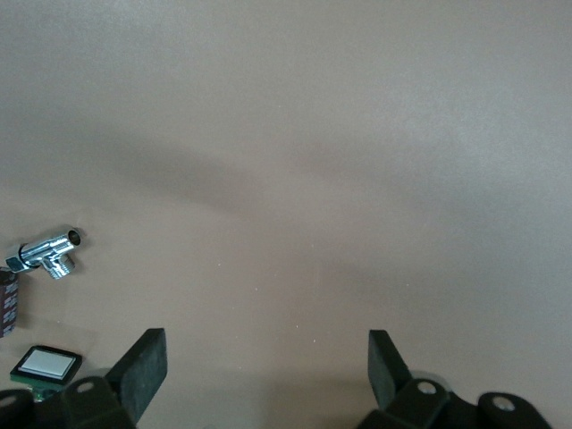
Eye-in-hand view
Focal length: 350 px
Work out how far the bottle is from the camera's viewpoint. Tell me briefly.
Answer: I don't see any bottle in this image.
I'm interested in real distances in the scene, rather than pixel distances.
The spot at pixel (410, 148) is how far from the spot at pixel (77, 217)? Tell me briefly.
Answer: 11.6 inches or so.
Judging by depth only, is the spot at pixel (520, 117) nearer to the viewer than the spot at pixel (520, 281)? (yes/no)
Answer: yes
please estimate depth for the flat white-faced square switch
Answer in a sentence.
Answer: The camera is 13.2 inches from the flat white-faced square switch.
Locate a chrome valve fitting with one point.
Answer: (49, 254)
